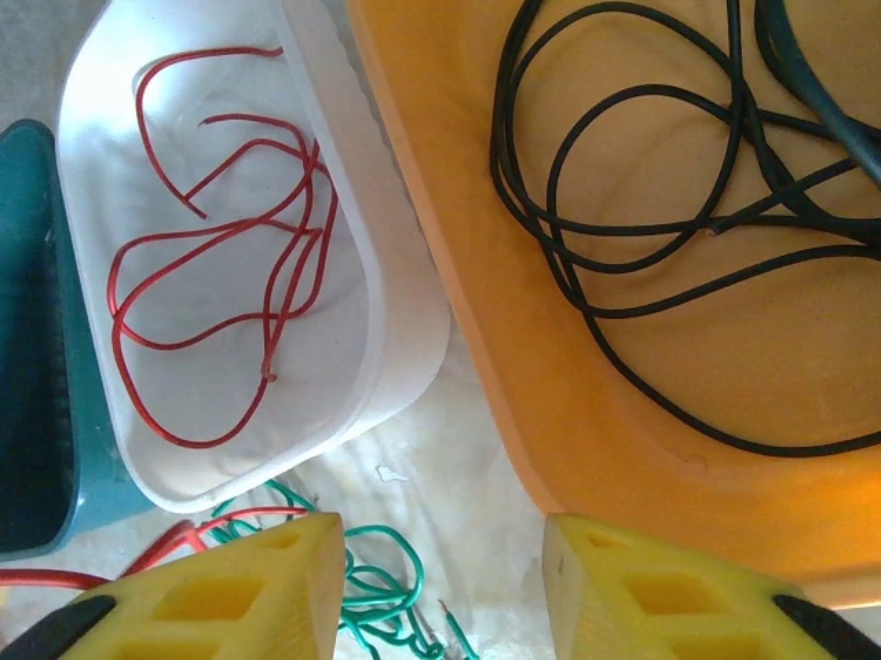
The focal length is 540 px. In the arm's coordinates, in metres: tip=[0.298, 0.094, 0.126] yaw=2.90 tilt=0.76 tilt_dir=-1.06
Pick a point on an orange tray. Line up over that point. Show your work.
Orange tray: pixel (772, 358)
Spot straight below the gripper: (562, 484)
Gap right in the image ≈ 0.048 m
Gap up in the image ≈ 0.034 m
Image right, in the arm's axes = (cos(yaw), sin(yaw)) = (cos(2.90), sin(2.90)) = (-0.971, 0.239)
Image up, in the arm's axes = (-sin(yaw), cos(yaw)) = (-0.239, -0.971)
Move = gap right × image right + gap up × image up = 0.048 × (-0.971, 0.239) + 0.034 × (-0.239, -0.971) = (-0.055, -0.022) m
New position = tip + move = (0.298, 0.094) + (-0.055, -0.022) = (0.243, 0.072) m
Length of the move = √((-0.055)² + (-0.022)²) = 0.059 m
Lined up before moving (within 0.02 m)? 0.059 ≥ 0.02, so no
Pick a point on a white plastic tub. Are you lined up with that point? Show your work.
White plastic tub: pixel (328, 399)
Spot straight below the gripper: (562, 484)
Gap right in the image ≈ -0.135 m
Gap up in the image ≈ 0.017 m
Image right, in the arm's axes = (cos(yaw), sin(yaw)) = (cos(2.90), sin(2.90)) = (-0.971, 0.239)
Image up, in the arm's axes = (-sin(yaw), cos(yaw)) = (-0.239, -0.971)
Move = gap right × image right + gap up × image up = -0.135 × (-0.971, 0.239) + 0.017 × (-0.239, -0.971) = (0.127, -0.049) m
New position = tip + move = (0.298, 0.094) + (0.127, -0.049) = (0.425, 0.045) m
Length of the move = √(0.127² + (-0.049)²) = 0.136 m
Lined up (within 0.02 m)? 0.136 ≥ 0.02, so no
